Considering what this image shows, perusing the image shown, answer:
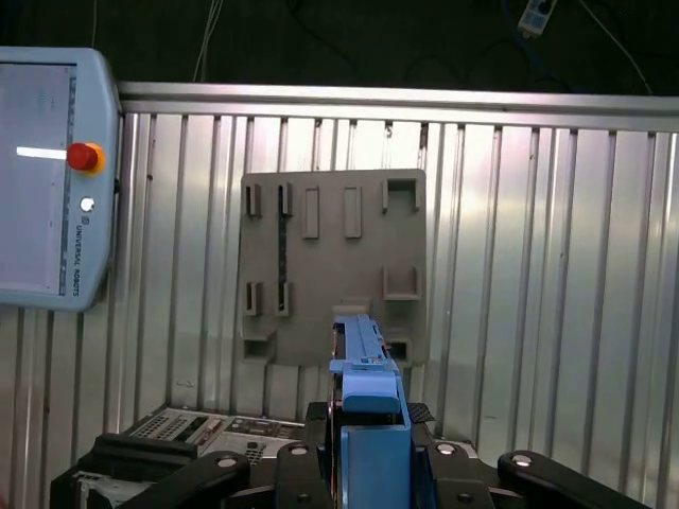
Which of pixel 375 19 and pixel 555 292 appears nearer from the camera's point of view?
pixel 555 292

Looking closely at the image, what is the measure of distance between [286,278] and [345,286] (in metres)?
0.066

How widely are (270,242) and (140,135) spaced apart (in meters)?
0.206

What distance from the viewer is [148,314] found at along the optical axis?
0.502 m

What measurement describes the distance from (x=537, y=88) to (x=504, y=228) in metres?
1.009

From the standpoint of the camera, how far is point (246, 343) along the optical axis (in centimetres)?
45.0

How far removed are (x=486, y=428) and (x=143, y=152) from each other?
1.664 feet

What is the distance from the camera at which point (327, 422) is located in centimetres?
13.6

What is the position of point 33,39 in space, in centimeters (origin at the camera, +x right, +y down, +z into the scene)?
(-105.2, -76.5, 143.8)

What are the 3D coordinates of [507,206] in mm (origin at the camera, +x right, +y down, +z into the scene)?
(186, -60, 459)

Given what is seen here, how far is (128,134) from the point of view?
500mm

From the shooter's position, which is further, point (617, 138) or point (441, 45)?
point (441, 45)

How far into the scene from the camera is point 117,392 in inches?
20.01

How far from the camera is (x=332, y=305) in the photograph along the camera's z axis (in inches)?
18.57

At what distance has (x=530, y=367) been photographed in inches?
17.97

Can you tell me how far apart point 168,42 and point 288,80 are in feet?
1.423

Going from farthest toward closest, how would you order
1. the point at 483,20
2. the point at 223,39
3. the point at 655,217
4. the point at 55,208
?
the point at 223,39 → the point at 483,20 → the point at 55,208 → the point at 655,217

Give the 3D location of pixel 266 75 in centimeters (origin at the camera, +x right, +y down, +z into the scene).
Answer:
(-22.6, -59.1, 133.6)

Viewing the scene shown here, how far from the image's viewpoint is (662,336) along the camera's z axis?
442 mm

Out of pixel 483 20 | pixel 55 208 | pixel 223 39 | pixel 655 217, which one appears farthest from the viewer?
pixel 223 39

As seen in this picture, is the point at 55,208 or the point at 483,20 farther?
the point at 483,20

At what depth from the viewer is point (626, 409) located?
0.446 metres

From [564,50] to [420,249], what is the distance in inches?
45.10
